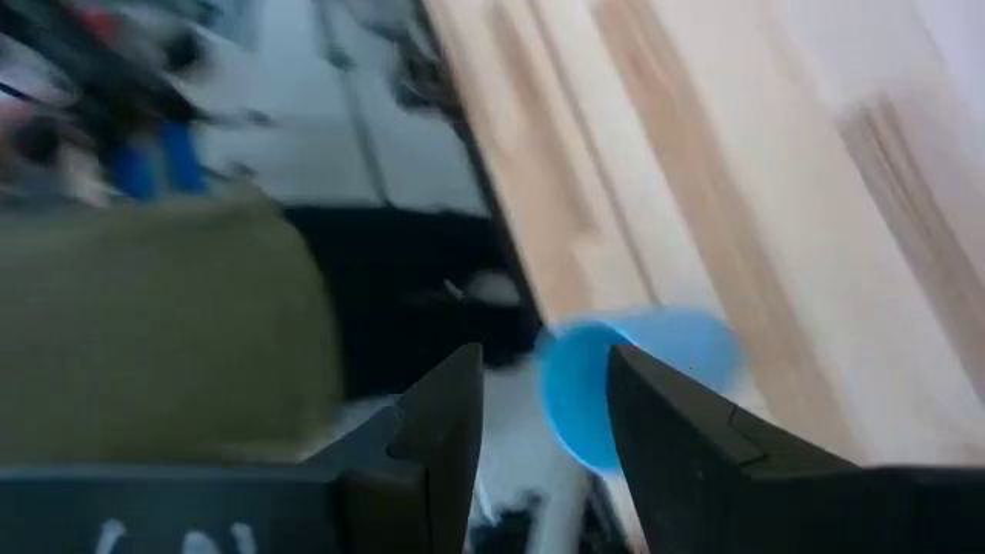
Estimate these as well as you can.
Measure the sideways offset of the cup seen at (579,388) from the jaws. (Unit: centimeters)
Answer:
right by 3.6
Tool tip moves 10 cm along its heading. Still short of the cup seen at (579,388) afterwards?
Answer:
yep
